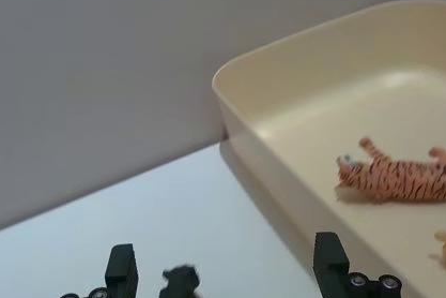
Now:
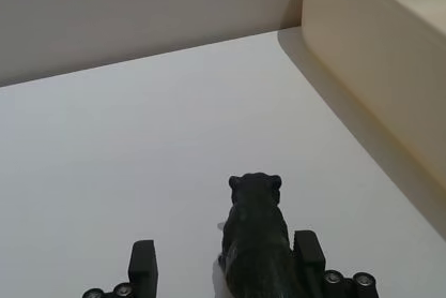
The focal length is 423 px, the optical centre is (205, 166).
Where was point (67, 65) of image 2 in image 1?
[58, 202]
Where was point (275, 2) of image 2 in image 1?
[208, 124]
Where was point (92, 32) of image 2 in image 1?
[71, 176]
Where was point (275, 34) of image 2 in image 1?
[217, 146]
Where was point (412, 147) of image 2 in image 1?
[299, 229]
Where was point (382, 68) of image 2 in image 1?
[265, 174]
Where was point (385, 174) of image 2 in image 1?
[285, 252]
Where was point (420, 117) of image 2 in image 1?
[292, 208]
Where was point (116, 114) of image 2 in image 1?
[91, 236]
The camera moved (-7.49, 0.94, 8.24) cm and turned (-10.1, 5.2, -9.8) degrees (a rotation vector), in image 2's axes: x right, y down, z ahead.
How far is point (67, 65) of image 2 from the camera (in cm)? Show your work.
In image 1: (58, 202)
Lens distortion: small
With the camera's turn undone = (58, 202) rotated by (10.1, -5.2, 9.8) degrees = (15, 97)
Shift in x = 15 − 67 = -52 px
Pixels from centre = 15 − 205 = -190 px
Depth = (focal length × move right − pixels from centre × move ahead) ÷ shift = (423 × (-7.49) − (-190) × 8.24) ÷ (-52) = (-3168.27 − (-1565.6)) ÷ (-52) = -1602.67 ÷ (-52) = 30.8 cm
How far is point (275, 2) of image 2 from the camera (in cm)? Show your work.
In image 1: (208, 124)
Lens distortion: small
With the camera's turn undone = (208, 124) rotated by (10.1, -5.2, 9.8) degrees = (183, 44)
Shift in x = 183 − 275 = -92 px
Pixels from centre = 183 − 205 = -22 px
Depth = (focal length × move right − pixels from centre × move ahead) ÷ shift = (423 × (-7.49) − (-22) × 8.24) ÷ (-92) = (-3168.27 − (-181.28)) ÷ (-92) = -2986.99 ÷ (-92) = 32.5 cm
